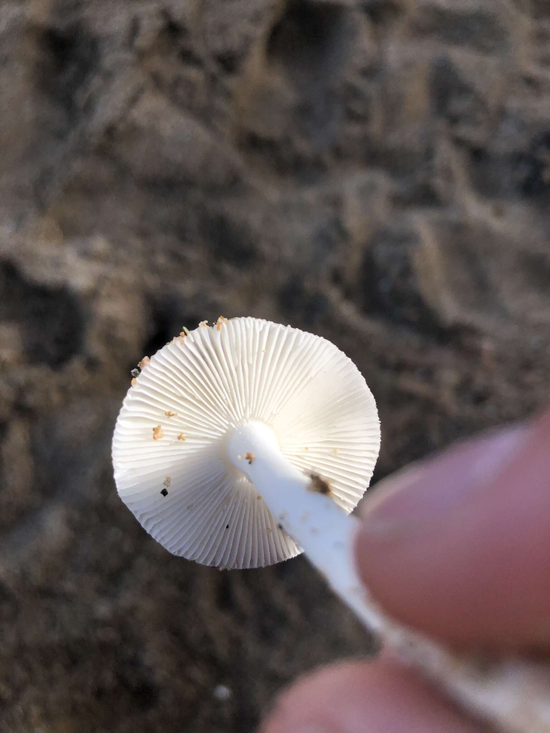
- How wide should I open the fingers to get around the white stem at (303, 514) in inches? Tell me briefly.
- Something like 0.2 in.
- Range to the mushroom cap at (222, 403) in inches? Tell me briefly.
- 2.9 in, roughly.
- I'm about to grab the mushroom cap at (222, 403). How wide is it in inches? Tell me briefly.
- Maybe 1.1 in.
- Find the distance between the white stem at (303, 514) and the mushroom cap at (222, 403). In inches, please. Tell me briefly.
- The distance is about 0.6 in.
